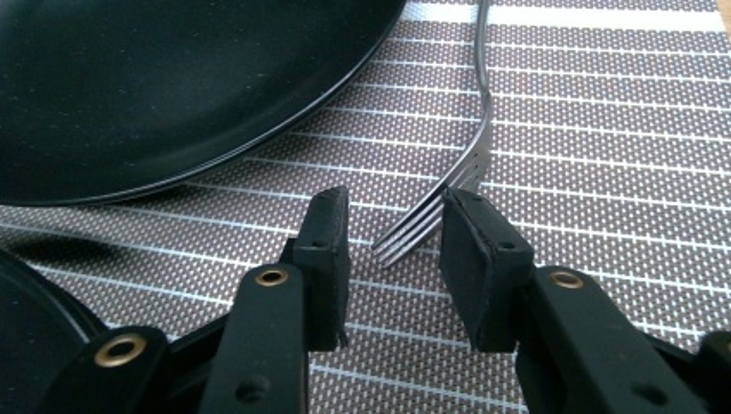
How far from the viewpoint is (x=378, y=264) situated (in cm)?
11.4

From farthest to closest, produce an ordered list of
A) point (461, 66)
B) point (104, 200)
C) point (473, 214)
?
point (461, 66) → point (104, 200) → point (473, 214)

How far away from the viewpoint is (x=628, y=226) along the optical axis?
11.2 cm

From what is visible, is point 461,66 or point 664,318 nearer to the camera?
point 664,318

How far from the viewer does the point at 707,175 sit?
11.6 centimetres

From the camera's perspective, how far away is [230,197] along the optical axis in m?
0.130

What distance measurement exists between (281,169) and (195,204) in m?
0.032

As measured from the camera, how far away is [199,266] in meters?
0.120

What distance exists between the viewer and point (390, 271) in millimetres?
113

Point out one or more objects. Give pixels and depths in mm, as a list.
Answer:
- fork (473, 156): 126 mm
- striped placemat (606, 130): 127 mm

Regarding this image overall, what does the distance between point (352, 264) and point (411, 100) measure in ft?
0.216

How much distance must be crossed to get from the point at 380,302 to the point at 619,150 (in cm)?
9.3

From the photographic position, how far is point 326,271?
71 mm

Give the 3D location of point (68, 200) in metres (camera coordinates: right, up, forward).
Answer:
(-0.081, 0.002, 0.102)

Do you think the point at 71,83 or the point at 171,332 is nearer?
the point at 171,332

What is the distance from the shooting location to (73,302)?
0.081 m

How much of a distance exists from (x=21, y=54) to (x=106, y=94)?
5.3 cm

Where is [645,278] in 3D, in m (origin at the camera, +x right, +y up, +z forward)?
(0.079, -0.020, 0.105)
